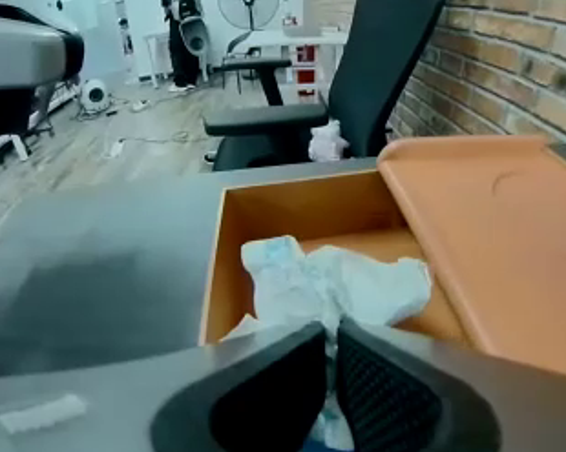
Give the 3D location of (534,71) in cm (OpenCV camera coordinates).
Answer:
(46.3, -27.9, 33.4)

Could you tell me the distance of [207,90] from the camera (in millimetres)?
3142

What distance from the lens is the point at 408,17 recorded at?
48.3 centimetres

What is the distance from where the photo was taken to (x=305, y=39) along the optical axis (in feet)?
4.09

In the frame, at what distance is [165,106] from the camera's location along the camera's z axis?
284.5 cm

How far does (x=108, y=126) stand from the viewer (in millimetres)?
2589

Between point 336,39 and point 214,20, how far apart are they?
115.26 inches

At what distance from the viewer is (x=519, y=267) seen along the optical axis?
0.315ft

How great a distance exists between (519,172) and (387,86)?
0.53 meters

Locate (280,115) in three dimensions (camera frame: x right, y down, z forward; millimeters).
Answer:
(-9, -203, 486)

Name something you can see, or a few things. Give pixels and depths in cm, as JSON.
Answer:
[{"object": "orange box", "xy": [294, 206], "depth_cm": 18.4}]

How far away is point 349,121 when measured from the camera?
2.503 ft

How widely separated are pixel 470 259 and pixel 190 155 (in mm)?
2048

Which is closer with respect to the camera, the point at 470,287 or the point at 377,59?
the point at 470,287

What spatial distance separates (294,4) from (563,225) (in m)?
4.11

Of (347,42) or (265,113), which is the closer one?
(265,113)

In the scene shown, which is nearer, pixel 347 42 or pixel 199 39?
pixel 347 42

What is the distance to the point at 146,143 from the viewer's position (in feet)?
7.16
